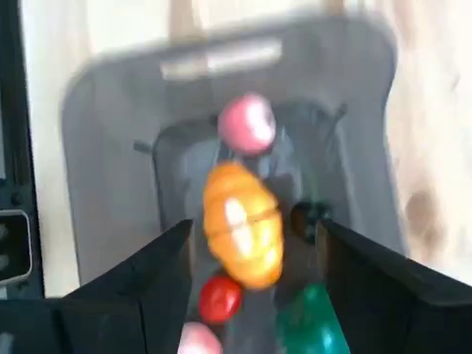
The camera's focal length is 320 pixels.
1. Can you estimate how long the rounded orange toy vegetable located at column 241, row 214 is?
roughly 0.066 metres
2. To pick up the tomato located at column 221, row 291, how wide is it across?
roughly 0.024 metres
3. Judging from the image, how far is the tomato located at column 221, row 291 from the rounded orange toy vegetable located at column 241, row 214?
roughly 0.047 metres
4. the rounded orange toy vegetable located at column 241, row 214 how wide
roughly 0.043 metres
